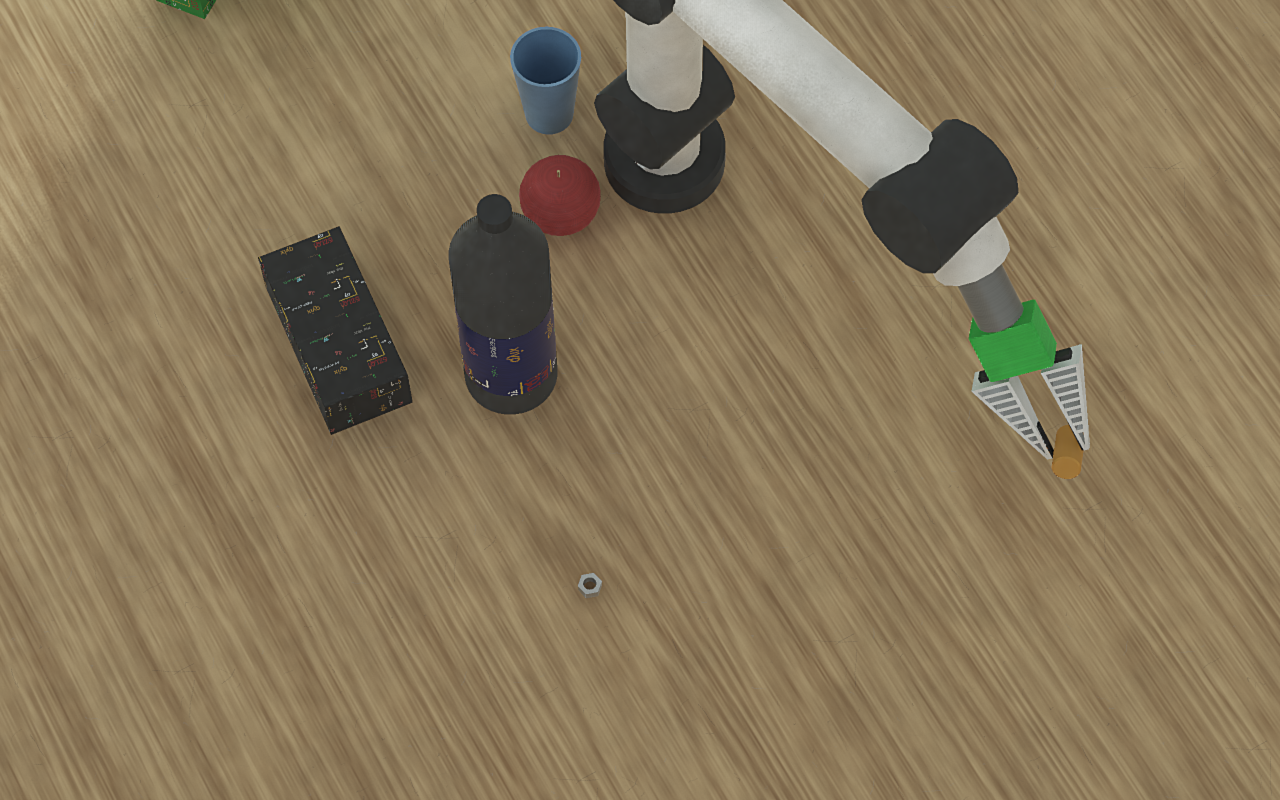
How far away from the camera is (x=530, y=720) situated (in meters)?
2.60

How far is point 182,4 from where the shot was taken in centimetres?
292.2

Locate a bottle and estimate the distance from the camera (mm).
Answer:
[504, 308], 2544 mm

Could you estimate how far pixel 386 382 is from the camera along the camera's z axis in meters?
2.68

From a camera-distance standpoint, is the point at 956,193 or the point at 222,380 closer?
the point at 956,193

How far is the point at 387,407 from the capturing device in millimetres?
2727

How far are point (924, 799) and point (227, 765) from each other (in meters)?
0.62

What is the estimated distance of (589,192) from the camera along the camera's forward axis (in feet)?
9.09

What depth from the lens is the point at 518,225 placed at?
250.5cm

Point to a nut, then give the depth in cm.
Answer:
(589, 579), 265.6 cm

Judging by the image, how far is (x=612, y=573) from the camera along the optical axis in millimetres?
2664

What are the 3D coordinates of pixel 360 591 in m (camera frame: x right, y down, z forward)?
(-0.255, 0.174, 2.658)

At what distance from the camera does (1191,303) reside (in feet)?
9.13

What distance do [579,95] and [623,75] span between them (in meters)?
0.17

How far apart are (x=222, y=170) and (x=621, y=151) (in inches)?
15.43

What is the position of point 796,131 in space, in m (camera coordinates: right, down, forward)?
(0.154, -0.264, 2.868)

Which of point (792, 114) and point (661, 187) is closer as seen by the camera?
point (792, 114)

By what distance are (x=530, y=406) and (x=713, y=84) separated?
1.134ft
